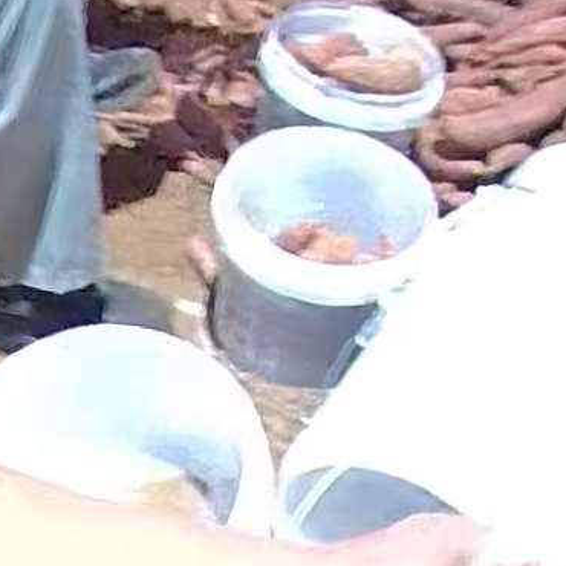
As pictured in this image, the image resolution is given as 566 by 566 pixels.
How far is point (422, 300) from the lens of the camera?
87.5 cm

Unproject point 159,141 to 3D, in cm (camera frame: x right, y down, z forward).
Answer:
(-16.6, -19.0, 133.7)

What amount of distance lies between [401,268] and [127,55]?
0.686m

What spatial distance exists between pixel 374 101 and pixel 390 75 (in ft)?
0.119

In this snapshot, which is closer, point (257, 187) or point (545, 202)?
point (545, 202)

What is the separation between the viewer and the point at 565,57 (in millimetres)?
1245

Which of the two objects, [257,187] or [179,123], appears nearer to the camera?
[257,187]

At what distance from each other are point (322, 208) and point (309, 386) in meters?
0.195

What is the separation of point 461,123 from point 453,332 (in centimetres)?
41.5

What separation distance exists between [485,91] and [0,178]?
28.07 inches

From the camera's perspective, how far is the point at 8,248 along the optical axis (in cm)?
89.1

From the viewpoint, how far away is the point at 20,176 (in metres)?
0.826

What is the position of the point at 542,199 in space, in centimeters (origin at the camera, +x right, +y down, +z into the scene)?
(22.7, -7.2, 88.7)

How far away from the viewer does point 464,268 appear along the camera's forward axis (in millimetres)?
877

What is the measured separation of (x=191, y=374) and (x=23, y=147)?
0.837 ft

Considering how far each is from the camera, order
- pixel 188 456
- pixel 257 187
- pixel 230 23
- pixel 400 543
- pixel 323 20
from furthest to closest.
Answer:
1. pixel 230 23
2. pixel 323 20
3. pixel 257 187
4. pixel 188 456
5. pixel 400 543

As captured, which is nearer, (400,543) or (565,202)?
(400,543)

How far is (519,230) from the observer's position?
0.878m

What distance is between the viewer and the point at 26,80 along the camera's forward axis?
71.4 cm

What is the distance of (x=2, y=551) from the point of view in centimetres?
33.9

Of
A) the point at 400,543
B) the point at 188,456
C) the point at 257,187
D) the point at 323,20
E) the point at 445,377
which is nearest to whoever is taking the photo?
the point at 400,543

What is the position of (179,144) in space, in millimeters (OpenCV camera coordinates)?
(-140, -186, 1337)

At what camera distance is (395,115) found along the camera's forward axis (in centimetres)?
109.1
